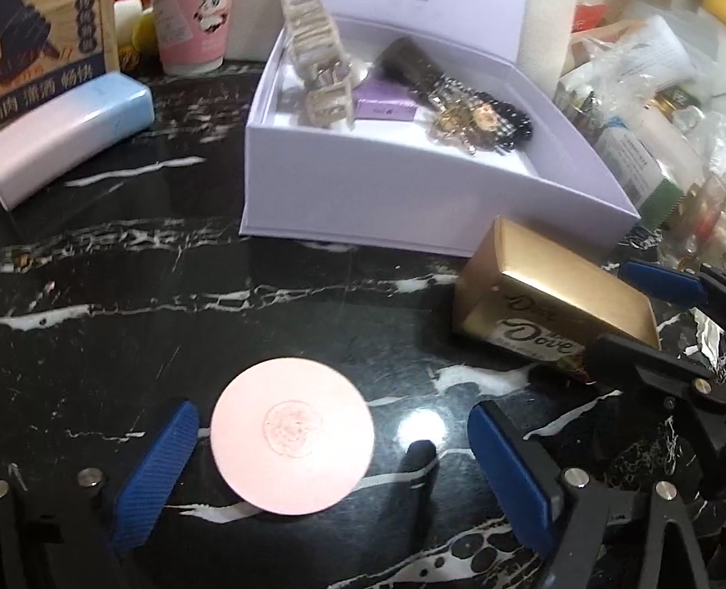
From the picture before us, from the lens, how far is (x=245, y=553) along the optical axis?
93 millimetres

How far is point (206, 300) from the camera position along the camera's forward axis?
143 mm

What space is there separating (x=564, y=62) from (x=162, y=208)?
0.408 meters

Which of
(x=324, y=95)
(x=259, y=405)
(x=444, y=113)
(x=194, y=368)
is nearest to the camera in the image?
(x=259, y=405)

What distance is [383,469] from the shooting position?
122 mm

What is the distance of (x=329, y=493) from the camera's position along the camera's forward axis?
94 mm

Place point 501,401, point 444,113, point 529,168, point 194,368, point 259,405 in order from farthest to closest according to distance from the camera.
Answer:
point 529,168
point 444,113
point 501,401
point 194,368
point 259,405

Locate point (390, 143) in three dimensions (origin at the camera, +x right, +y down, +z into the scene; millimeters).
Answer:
(12, -59, 133)

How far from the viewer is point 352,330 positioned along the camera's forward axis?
5.97 inches

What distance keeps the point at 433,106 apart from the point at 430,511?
11.89 inches

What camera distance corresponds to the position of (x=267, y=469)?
0.093 m

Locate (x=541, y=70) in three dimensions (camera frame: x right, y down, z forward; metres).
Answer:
(0.197, -0.238, 0.299)

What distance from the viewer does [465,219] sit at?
170 mm

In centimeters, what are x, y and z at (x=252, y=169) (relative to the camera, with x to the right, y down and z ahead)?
(-4.5, -5.1, 13.7)

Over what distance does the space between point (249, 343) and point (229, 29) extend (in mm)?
311

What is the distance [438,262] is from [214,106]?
0.652 feet

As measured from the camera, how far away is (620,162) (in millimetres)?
283

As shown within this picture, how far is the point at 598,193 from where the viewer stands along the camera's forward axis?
0.681 feet

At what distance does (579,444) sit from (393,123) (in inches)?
9.62

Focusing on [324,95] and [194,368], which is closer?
[194,368]

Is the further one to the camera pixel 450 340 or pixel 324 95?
pixel 324 95

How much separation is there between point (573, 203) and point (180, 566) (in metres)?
0.233

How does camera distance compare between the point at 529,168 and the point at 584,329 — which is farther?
the point at 529,168
